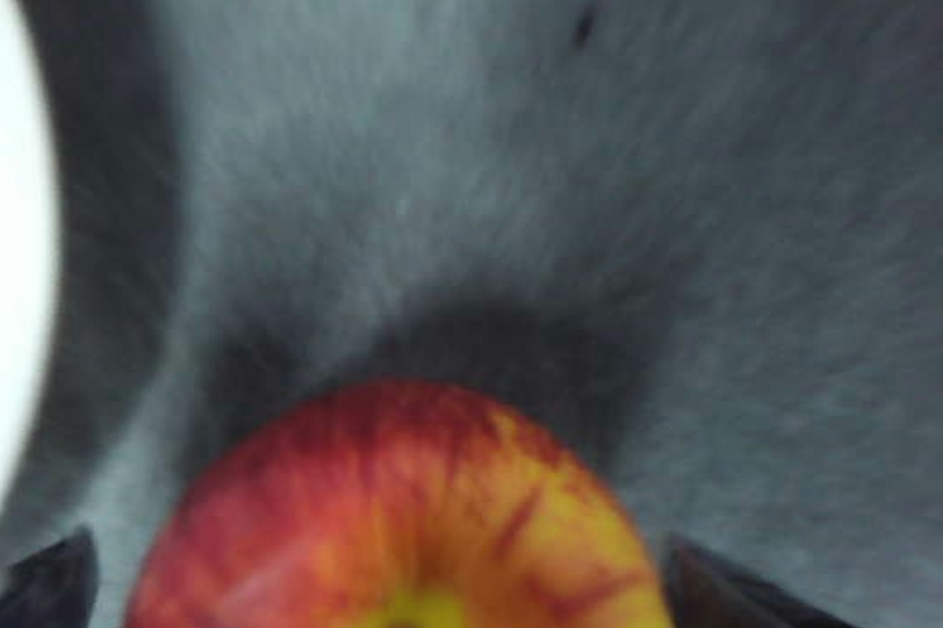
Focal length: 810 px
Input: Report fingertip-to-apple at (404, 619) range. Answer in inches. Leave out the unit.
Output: 1.7
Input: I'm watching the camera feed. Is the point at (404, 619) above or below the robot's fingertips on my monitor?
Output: below
